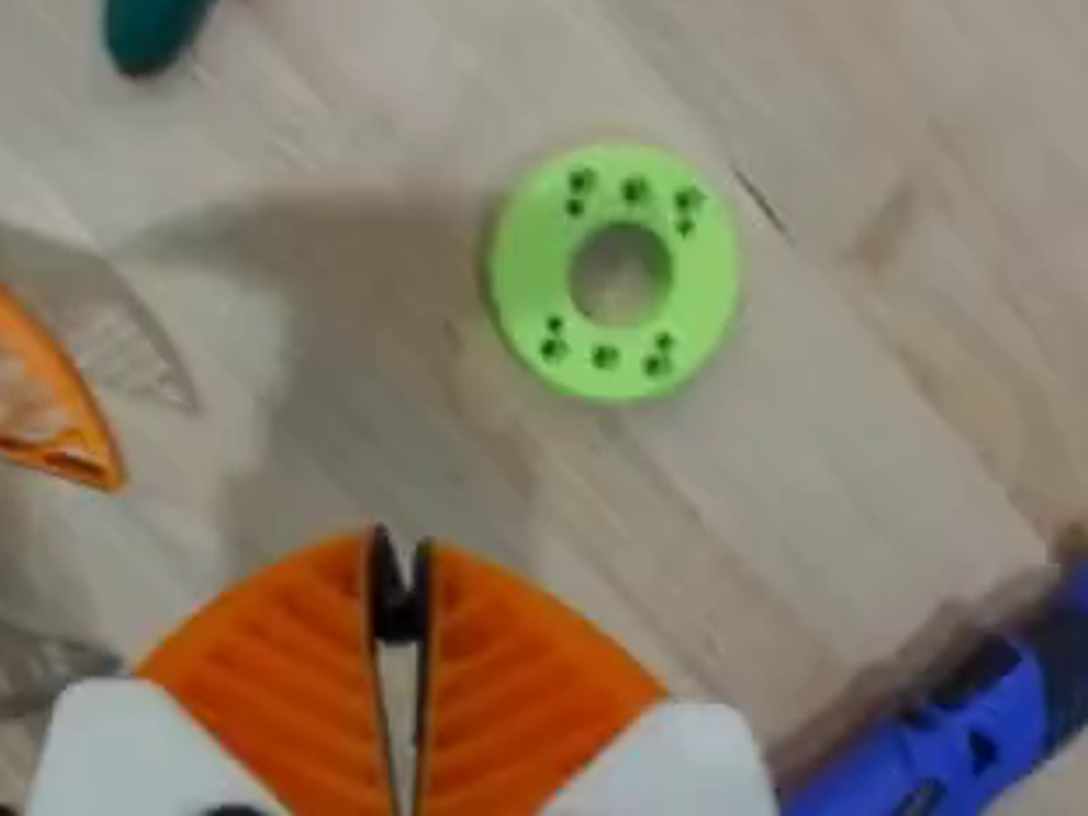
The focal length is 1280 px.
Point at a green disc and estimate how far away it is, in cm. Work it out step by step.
Position in the image: (606, 187)
Endpoints: (613, 145), (613, 400)
Span in the image = 400 - 145 = 255 px
Actual span ≈ 8.7 cm
Distance = focal length × actual span / span in the image = 1280 × 8.7 / 255 = 43.7 cm
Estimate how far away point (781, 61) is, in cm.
45.5
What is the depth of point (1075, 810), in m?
0.53
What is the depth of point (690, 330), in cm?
45.0
